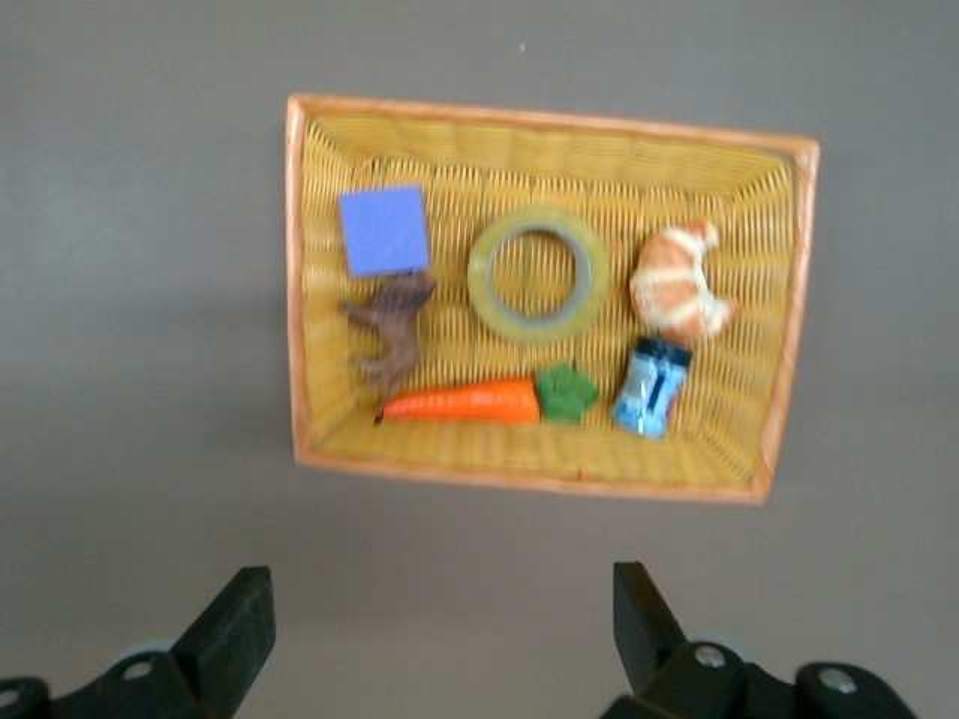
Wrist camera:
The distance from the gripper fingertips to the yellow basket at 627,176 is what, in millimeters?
Roughly 390 millimeters.
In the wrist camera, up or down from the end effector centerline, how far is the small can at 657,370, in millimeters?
Up 17 millimeters.
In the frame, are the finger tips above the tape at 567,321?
No.
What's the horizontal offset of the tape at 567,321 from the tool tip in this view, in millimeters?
Right 81 millimeters.
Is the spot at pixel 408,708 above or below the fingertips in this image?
Below.
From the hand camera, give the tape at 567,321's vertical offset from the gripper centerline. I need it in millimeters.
Up 57 millimeters.
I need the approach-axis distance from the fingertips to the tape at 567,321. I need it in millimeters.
Roughly 311 millimeters.
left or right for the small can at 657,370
Right.
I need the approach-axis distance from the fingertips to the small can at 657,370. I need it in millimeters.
Roughly 311 millimeters.
